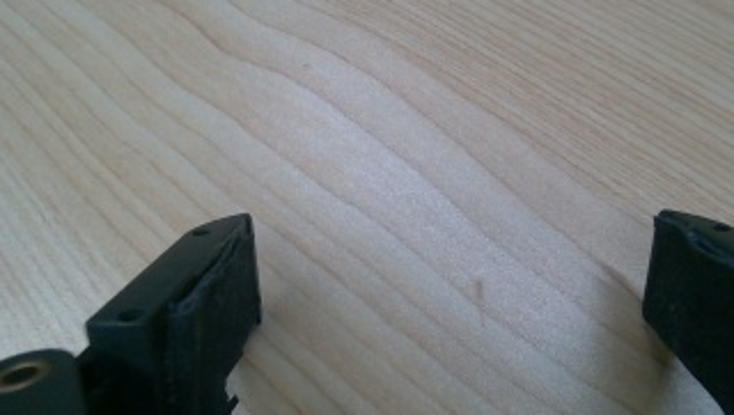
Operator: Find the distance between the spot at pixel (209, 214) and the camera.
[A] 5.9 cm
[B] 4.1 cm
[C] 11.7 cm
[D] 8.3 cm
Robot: C
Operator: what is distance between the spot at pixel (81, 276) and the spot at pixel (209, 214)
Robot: 2.9 cm
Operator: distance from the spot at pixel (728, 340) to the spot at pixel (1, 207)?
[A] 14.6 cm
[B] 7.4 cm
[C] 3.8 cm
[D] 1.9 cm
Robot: A
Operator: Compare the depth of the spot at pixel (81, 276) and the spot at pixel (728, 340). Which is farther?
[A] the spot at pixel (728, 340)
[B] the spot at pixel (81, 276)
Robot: B
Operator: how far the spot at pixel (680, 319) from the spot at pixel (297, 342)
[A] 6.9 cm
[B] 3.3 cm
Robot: A
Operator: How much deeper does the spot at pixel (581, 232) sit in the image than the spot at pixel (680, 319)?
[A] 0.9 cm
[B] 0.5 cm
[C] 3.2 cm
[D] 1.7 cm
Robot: C
